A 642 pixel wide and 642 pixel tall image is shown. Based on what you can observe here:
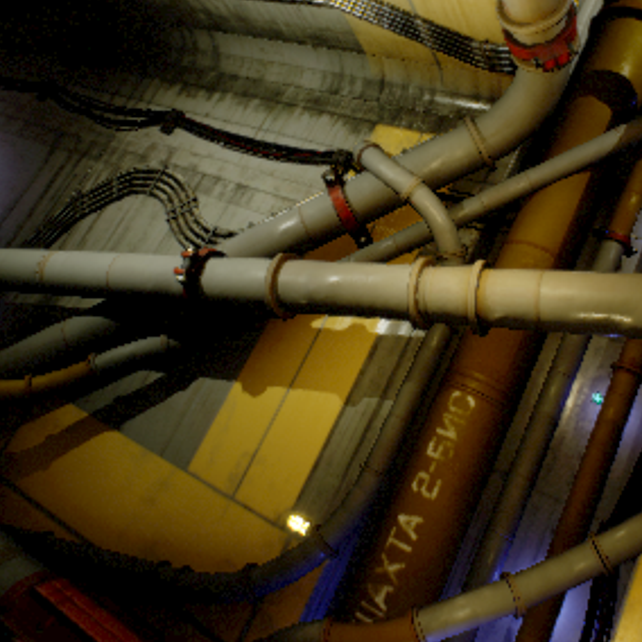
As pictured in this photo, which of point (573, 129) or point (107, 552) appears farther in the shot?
point (107, 552)

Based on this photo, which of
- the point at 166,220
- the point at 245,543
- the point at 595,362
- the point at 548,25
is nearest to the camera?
the point at 548,25

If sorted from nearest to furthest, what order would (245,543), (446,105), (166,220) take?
(245,543)
(446,105)
(166,220)

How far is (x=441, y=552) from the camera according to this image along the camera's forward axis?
253 inches

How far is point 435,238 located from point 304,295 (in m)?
1.43

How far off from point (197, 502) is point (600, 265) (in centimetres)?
464

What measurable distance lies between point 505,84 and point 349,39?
206 cm

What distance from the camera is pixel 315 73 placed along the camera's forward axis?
9.32 meters

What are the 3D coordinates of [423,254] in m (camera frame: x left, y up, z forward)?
(-1.13, 0.75, 7.66)

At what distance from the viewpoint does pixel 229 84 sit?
10070mm

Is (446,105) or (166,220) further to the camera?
(166,220)

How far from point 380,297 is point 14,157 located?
25.5ft

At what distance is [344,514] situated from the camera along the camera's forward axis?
674cm

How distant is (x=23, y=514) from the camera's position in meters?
8.69

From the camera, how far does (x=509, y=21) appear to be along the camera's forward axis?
19.1ft

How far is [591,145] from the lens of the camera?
6794 millimetres

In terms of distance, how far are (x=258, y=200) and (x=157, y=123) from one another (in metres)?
2.46

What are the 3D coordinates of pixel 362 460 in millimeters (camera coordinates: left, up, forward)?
(-434, -1265, 7136)

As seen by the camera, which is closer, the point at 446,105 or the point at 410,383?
the point at 410,383

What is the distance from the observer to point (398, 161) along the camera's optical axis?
735cm

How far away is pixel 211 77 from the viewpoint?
33.8ft

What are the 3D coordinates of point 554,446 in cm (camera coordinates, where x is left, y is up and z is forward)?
(-221, -113, 682)

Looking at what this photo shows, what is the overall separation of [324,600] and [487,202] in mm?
4062
